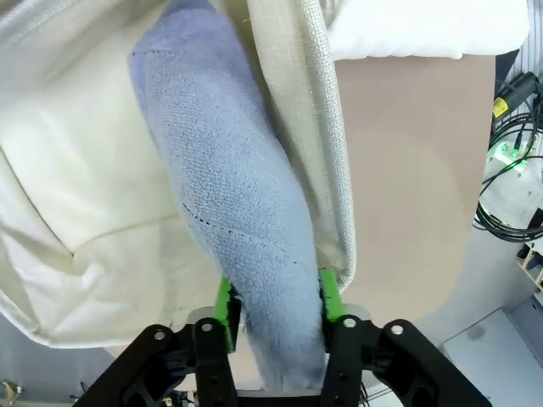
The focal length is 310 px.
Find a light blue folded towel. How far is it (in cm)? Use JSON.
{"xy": [228, 212], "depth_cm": 12.5}
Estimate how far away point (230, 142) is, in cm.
13.2
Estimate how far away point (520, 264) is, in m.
2.481
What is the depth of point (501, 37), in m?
0.179
